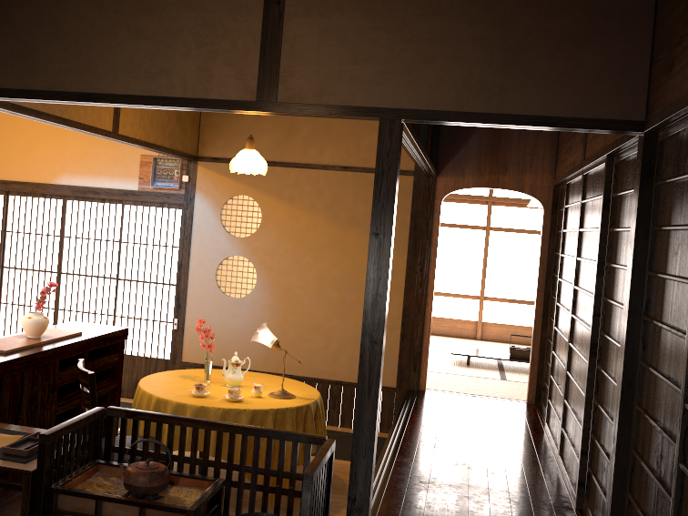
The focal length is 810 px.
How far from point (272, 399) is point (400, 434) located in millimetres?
1041

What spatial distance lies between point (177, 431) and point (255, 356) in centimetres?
267

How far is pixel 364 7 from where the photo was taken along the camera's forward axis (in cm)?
375

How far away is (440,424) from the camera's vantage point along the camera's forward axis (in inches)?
252

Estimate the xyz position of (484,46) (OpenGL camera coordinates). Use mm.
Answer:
(636, 957, -3670)

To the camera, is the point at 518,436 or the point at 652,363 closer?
the point at 652,363

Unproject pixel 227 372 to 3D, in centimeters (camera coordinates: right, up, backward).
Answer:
(-84, -83, -584)

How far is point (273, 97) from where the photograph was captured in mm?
3820

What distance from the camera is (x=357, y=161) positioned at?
768cm

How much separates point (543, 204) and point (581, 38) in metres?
3.93

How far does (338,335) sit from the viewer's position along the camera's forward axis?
7.76 m

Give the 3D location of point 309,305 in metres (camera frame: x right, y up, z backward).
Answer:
(-0.33, -0.46, -7.79)

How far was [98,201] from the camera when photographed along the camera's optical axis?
8147 millimetres

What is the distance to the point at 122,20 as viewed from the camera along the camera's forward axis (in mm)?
3930

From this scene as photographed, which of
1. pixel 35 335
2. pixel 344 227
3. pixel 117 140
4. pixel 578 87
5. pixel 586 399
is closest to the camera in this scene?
pixel 578 87

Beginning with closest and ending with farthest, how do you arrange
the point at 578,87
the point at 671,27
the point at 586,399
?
1. the point at 671,27
2. the point at 578,87
3. the point at 586,399

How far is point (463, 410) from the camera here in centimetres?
696

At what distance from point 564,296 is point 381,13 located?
10.4 feet

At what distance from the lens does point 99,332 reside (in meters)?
6.01

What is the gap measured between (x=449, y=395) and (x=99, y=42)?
4830 millimetres

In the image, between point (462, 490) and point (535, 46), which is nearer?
point (535, 46)

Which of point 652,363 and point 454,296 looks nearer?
point 652,363

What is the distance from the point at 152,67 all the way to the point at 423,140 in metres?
2.29
